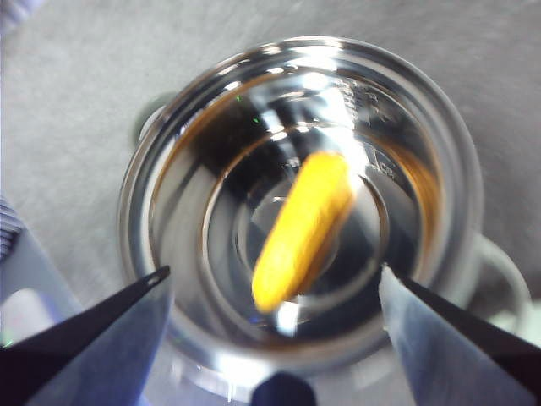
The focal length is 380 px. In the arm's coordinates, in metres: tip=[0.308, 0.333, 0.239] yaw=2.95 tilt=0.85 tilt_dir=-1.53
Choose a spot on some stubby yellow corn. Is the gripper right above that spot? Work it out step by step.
Stubby yellow corn: pixel (303, 228)
Where the gripper would land: (341, 342)
Error right in the image: about -0.013 m
Error up in the image: about 0.069 m
Image right, in the arm's axes = (cos(yaw), sin(yaw)) = (cos(2.95), sin(2.95)) = (-0.982, 0.190)
Image up, in the arm's axes = (-sin(yaw), cos(yaw)) = (-0.190, -0.982)
Move = error right * image right + error up * image up = -0.013 * (-0.982, 0.190) + 0.069 * (-0.190, -0.982) = (0.000, -0.070) m
Goal = tip + move = (0.308, 0.333) + (0.000, -0.070) = (0.308, 0.263) m
Length of the move = sqrt(0.000^2 + (-0.070)^2) = 0.070 m
Lined up (within 0.02 m)? 0.070 >= 0.02, so no
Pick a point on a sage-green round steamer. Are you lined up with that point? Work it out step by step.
Sage-green round steamer: pixel (199, 178)
Where the gripper would land: (341, 342)
Error right in the image: about -0.104 m
Error up in the image: about 0.127 m
Image right, in the arm's axes = (cos(yaw), sin(yaw)) = (cos(2.95), sin(2.95)) = (-0.982, 0.190)
Image up, in the arm's axes = (-sin(yaw), cos(yaw)) = (-0.190, -0.982)
Move = error right * image right + error up * image up = -0.104 * (-0.982, 0.190) + 0.127 * (-0.190, -0.982) = (0.078, -0.144) m
Goal = tip + move = (0.308, 0.333) + (0.078, -0.144) = (0.386, 0.189) m
Length of the move = sqrt(0.078^2 + (-0.144)^2) = 0.164 m
Lined up (within 0.02 m)? 0.164 >= 0.02, so no
